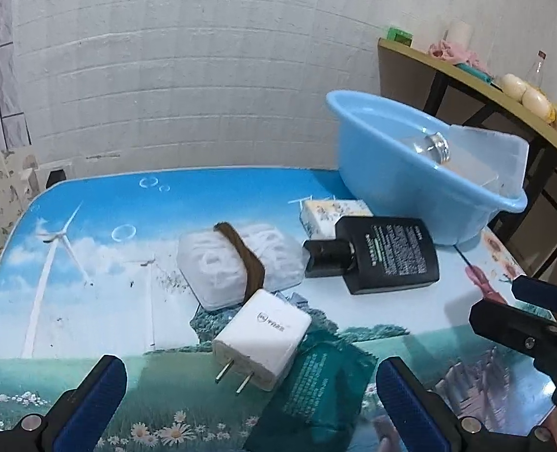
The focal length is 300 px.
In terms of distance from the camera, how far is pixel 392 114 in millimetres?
399

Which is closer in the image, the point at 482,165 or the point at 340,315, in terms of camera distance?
the point at 340,315

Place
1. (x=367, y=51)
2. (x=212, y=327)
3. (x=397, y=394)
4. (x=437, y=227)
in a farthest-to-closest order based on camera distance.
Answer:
(x=367, y=51) > (x=437, y=227) > (x=212, y=327) > (x=397, y=394)

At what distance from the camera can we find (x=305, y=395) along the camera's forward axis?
0.469 ft

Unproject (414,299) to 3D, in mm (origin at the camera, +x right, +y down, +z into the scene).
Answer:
(115, 57, 229)

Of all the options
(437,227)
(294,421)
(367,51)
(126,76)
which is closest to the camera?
(294,421)

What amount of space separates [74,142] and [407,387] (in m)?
0.806

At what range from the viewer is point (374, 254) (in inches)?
8.61

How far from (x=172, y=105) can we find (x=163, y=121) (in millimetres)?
47

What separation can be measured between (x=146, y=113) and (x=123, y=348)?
64.2cm

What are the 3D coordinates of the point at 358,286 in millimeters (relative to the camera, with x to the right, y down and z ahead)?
(58, 43, 210)

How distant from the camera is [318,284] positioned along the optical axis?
0.222 metres

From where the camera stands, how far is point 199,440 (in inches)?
4.74

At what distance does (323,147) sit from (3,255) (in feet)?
2.708

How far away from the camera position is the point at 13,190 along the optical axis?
601 mm

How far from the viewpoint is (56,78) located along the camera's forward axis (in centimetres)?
48.9

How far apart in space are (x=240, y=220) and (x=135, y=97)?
0.544 m

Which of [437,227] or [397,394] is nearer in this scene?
[397,394]

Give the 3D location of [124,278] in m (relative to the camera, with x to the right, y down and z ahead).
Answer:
(-0.110, 0.035, 0.192)

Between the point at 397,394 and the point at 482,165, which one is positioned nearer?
the point at 397,394

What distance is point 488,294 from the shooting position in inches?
10.08

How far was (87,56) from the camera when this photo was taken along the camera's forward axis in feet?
1.618

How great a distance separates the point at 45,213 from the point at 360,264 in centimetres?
29.0
